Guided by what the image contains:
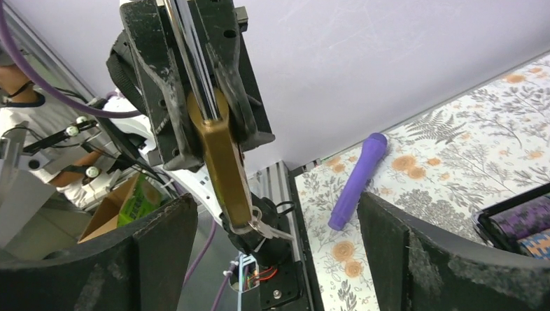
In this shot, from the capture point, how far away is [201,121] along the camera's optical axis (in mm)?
109

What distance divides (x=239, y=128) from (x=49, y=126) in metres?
0.802

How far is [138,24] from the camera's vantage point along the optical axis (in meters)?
0.167

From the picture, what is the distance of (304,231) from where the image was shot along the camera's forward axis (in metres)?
0.587

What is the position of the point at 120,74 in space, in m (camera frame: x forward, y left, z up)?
(0.261, 0.132, 0.069)

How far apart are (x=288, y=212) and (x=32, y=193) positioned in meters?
2.304

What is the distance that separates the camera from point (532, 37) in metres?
0.697

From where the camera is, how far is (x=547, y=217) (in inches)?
13.84

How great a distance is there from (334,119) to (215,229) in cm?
40.3

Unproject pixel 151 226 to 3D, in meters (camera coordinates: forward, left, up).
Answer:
(0.099, 0.041, -0.023)

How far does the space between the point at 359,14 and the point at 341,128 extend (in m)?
0.273

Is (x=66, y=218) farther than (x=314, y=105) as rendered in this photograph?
Yes

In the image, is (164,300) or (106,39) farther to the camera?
(106,39)

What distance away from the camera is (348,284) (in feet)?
1.491

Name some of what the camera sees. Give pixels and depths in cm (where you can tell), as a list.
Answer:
- brass padlock (224, 158): 11.0 cm
- small key (262, 230)

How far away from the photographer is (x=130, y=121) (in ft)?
1.375

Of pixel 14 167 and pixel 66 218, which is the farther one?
pixel 66 218

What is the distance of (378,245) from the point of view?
0.381 feet
